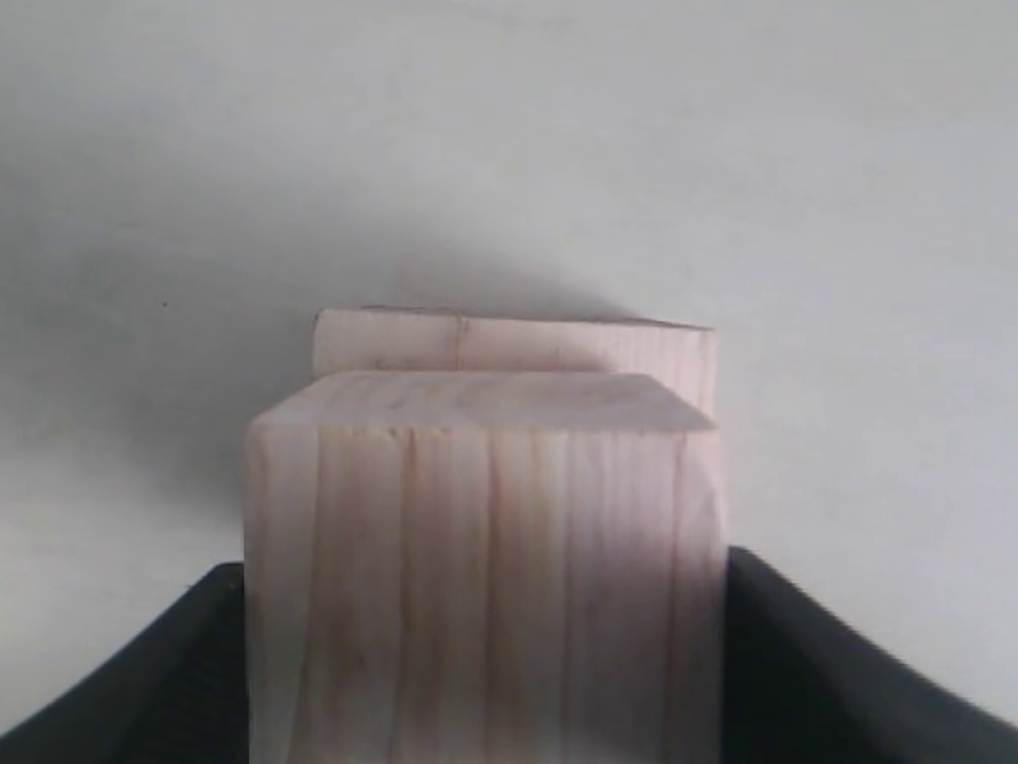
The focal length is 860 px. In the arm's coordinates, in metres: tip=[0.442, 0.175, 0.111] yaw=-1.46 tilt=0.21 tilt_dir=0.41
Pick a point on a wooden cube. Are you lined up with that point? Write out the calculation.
Wooden cube: at (487, 554)
Spot straight below the gripper: (477, 624)
Error right in the picture ≈ 0.001 m
Error up in the picture ≈ 0.015 m
Picture right, in the arm's axes = (cos(yaw), sin(yaw)) = (cos(-1.46), sin(-1.46)) = (0.111, -0.994)
Picture up, in the arm's axes = (-sin(yaw), cos(yaw)) = (0.994, 0.111)
Move = error right × picture right + error up × picture up = 0.001 × (0.111, -0.994) + 0.015 × (0.994, 0.111) = (0.015, 0.001) m
Goal = tip + move = (0.442, 0.175) + (0.015, 0.001) = (0.457, 0.176) m
Length of the move = √(0.015² + 0.001²) = 0.015 m
Lined up (within 0.02 m)? 0.015 < 0.02, so yes
